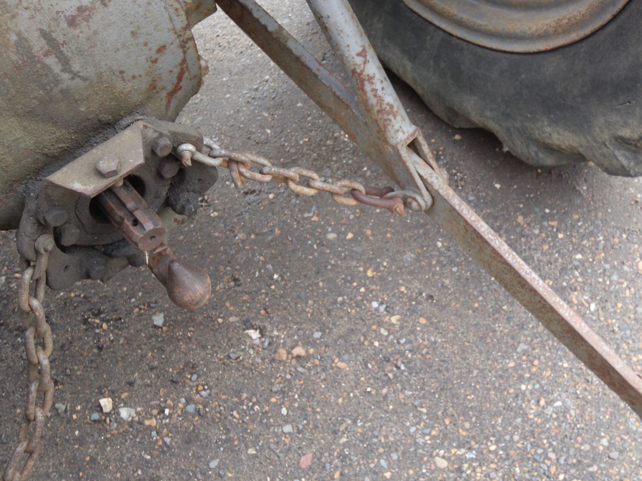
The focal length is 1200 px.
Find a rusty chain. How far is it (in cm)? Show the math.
Pixel: (298, 179)
Opposite edges: (176, 149), (424, 208)
Span in the image = √((424 − 176)² + (208 − 149)²) = 255 px
Physical span ≈ 28.9 cm
Distance = focal length × physical span ÷ span in the image = 1200 × 28.9 ÷ 255 = 136.0 cm
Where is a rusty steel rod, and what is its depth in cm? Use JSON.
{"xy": [559, 318], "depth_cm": 139.6}
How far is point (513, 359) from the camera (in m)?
1.610
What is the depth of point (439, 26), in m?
1.743
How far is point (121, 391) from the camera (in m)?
1.576
